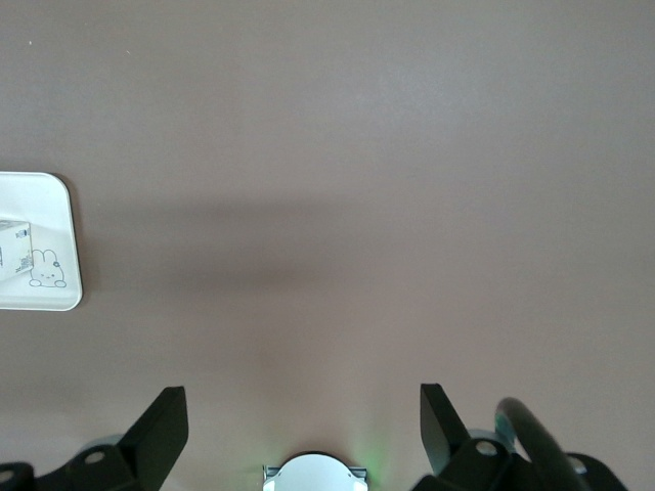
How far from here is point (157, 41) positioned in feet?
1.730

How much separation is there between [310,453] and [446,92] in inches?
24.94

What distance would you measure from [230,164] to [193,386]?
38.4 centimetres

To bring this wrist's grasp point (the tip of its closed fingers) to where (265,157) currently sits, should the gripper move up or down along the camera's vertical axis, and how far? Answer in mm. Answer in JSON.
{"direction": "up", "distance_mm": 188}

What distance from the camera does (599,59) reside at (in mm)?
514

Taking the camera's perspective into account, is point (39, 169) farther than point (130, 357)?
No

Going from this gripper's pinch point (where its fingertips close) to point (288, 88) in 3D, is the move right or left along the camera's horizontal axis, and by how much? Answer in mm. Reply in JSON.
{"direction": "left", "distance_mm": 46}

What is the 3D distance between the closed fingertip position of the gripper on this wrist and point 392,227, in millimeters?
444

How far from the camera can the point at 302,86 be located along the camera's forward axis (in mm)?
536

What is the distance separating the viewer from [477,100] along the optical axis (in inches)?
21.00

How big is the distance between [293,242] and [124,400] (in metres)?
0.421

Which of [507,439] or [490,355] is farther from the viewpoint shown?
[490,355]

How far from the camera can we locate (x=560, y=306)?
61.2 centimetres

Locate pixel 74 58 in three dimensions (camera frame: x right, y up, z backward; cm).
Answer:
(-35.0, 25.8, -53.7)

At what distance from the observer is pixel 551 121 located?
0.537 m

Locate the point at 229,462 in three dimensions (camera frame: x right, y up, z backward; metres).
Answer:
(-0.183, -0.395, -0.719)

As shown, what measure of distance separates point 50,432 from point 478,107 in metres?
0.902

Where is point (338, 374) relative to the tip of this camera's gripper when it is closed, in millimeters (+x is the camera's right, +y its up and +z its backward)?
(24, -153, -495)

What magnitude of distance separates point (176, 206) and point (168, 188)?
0.028 metres

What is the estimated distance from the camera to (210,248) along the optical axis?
605mm

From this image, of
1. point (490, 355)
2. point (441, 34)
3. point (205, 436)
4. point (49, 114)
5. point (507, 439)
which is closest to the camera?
point (507, 439)

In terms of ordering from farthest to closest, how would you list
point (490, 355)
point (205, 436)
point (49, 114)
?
point (205, 436) > point (490, 355) > point (49, 114)

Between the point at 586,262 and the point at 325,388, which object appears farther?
the point at 325,388

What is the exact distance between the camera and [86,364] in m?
0.671

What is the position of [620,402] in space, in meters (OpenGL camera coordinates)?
(0.486, -0.260, -0.656)

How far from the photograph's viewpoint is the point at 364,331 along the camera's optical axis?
0.635 m

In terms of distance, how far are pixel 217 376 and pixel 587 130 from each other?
2.220 feet
